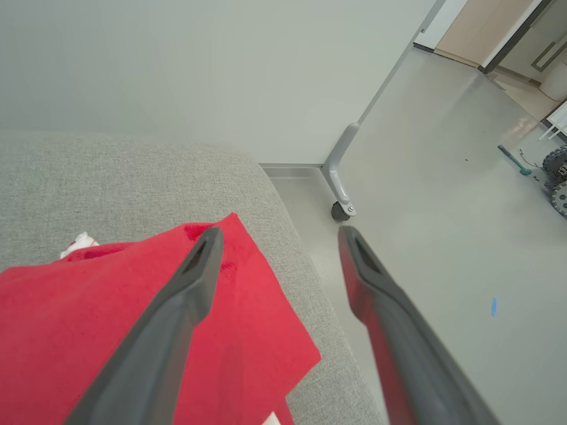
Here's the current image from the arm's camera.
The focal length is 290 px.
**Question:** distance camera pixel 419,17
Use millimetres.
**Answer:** 647 mm, roughly.

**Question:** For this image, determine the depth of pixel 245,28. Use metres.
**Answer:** Approximately 0.526 m.

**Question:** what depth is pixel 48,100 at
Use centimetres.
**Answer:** Maybe 48.5 cm.

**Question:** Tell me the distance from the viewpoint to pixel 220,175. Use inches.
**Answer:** The camera is 13.2 in from pixel 220,175.

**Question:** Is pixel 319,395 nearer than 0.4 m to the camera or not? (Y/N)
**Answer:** Y

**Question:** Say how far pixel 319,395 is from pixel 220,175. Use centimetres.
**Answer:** About 23.7 cm, straight-line.

